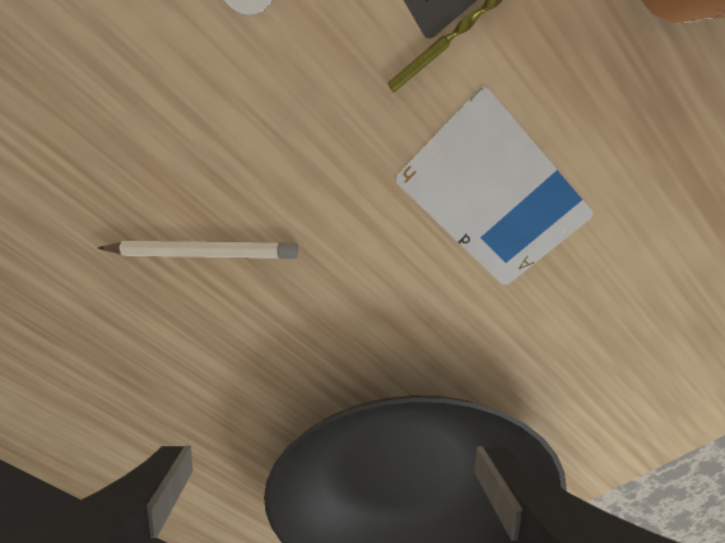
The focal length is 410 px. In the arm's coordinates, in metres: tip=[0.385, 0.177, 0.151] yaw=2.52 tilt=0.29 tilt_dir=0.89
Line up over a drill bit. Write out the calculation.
Drill bit: at (442, 43)
Spot straight below the gripper: (337, 284)
Gap right in the picture: about 0.042 m
Gap up in the picture: about 0.111 m
Picture right, in the arm's axes = (cos(yaw), sin(yaw)) = (cos(2.52), sin(2.52)) = (-0.813, 0.582)
Picture up, in the arm's axes = (-sin(yaw), cos(yaw)) = (-0.582, -0.813)
Move = gap right * picture right + gap up * picture up = 0.042 * (-0.813, 0.582) + 0.111 * (-0.582, -0.813) = (-0.099, -0.066) m
Goal = tip + move = (0.385, 0.177) + (-0.099, -0.066) = (0.286, 0.111) m
Distance to move = sqrt((-0.099)^2 + (-0.066)^2) = 0.119 m
Already lined up (within 0.02 m)? 0.119 >= 0.02, so no
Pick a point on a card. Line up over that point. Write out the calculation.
Card: at (493, 189)
Spot straight below the gripper: (337, 284)
Gap right in the picture: about 0.075 m
Gap up in the picture: about 0.052 m
Picture right, in the arm's axes = (cos(yaw), sin(yaw)) = (cos(2.52), sin(2.52)) = (-0.813, 0.582)
Picture up, in the arm's axes = (-sin(yaw), cos(yaw)) = (-0.582, -0.813)
Move = gap right * picture right + gap up * picture up = 0.075 * (-0.813, 0.582) + 0.052 * (-0.582, -0.813) = (-0.091, 0.001) m
Goal = tip + move = (0.385, 0.177) + (-0.091, 0.001) = (0.294, 0.178) m
Distance to move = sqrt((-0.091)^2 + 0.001^2) = 0.091 m
Already lined up (within 0.02 m)? 0.091 >= 0.02, so no
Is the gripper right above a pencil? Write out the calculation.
Pencil: at (205, 249)
Spot straight below the gripper: (337, 284)
Gap right in the picture: about -0.067 m
Gap up in the picture: about 0.023 m
Picture right, in the arm's axes = (cos(yaw), sin(yaw)) = (cos(2.52), sin(2.52)) = (-0.813, 0.582)
Picture up, in the arm's axes = (-sin(yaw), cos(yaw)) = (-0.582, -0.813)
Move = gap right * picture right + gap up * picture up = -0.067 * (-0.813, 0.582) + 0.023 * (-0.582, -0.813) = (0.041, -0.058) m
Goal = tip + move = (0.385, 0.177) + (0.041, -0.058) = (0.426, 0.119) m
Distance to move = sqrt(0.041^2 + (-0.058)^2) = 0.071 m
Lined up (within 0.02 m)? 0.071 >= 0.02, so no
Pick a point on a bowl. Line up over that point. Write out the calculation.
Bowl: at (400, 491)
Spot straight below the gripper: (337, 284)
Gap right in the picture: about 0.048 m
Gap up in the picture: about -0.168 m
Picture right, in the arm's axes = (cos(yaw), sin(yaw)) = (cos(2.52), sin(2.52)) = (-0.813, 0.582)
Picture up, in the arm's axes = (-sin(yaw), cos(yaw)) = (-0.582, -0.813)
Move = gap right * picture right + gap up * picture up = 0.048 * (-0.813, 0.582) + (-0.168) * (-0.582, -0.813) = (0.059, 0.165) m
Goal = tip + move = (0.385, 0.177) + (0.059, 0.165) = (0.444, 0.342) m
Distance to move = sqrt(0.059^2 + 0.165^2) = 0.175 m
Already lined up (within 0.02 m)? 0.175 >= 0.02, so no
